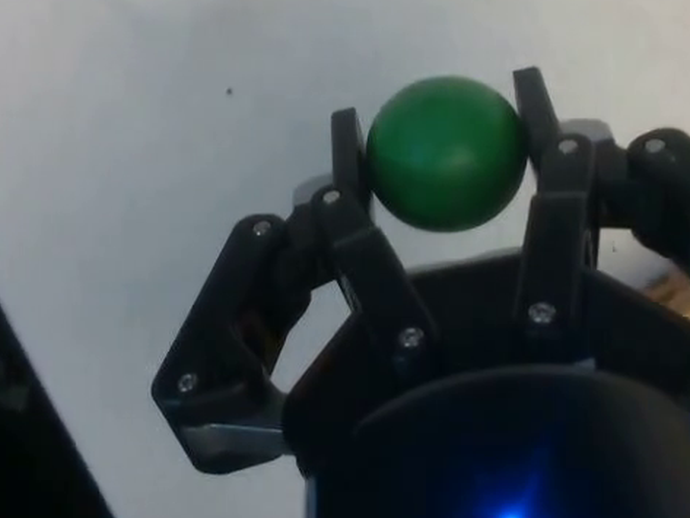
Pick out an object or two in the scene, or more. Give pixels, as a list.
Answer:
- ball [444, 152]

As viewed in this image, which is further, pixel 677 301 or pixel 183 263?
pixel 183 263

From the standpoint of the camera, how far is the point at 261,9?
379 mm

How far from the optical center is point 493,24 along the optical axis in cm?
36.9

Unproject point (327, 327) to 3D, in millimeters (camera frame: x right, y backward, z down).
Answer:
(-10, -484, 38)

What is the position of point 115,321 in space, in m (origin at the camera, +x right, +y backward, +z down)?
(-0.130, -0.505, 0.036)

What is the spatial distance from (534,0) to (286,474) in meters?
0.336

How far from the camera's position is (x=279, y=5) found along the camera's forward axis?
377 millimetres

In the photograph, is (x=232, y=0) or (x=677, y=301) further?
(x=677, y=301)

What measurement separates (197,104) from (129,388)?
20.6 cm

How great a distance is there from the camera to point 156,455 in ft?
1.878

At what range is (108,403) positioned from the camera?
548 millimetres

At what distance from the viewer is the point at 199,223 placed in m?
0.454

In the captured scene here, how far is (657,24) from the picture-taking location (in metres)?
0.360

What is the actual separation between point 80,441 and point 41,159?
21.3cm

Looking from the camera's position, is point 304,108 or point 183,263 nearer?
point 304,108

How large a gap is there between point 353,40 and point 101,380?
27.3 cm

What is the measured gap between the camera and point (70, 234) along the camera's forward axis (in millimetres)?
471
